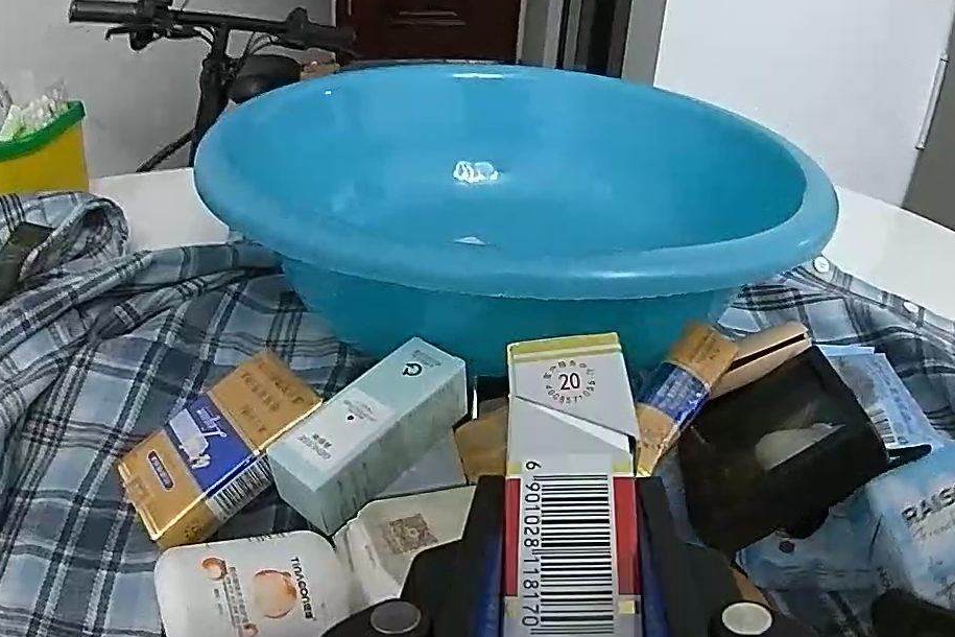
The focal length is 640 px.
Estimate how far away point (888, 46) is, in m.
1.60
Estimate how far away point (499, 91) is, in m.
0.46
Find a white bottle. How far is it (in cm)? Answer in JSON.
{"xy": [247, 597], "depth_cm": 16.0}
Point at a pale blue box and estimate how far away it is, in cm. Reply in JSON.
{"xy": [347, 451], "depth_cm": 20.5}
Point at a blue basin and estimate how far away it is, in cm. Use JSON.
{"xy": [462, 206], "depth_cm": 45.2}
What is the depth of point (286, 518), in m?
0.23
